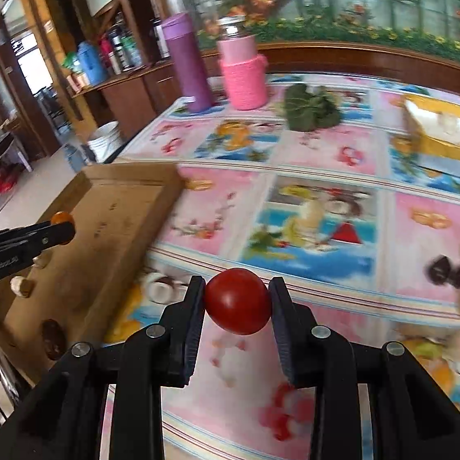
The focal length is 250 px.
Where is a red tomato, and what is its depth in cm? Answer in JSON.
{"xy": [237, 300], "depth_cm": 10.1}
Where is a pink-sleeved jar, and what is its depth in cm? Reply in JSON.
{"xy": [243, 74], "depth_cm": 39.8}
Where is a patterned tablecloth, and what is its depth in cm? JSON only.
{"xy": [321, 181], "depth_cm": 28.1}
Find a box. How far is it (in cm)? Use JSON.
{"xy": [103, 238], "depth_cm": 28.8}
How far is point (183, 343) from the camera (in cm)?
7.1
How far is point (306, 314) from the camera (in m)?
0.08
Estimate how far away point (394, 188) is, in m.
0.25
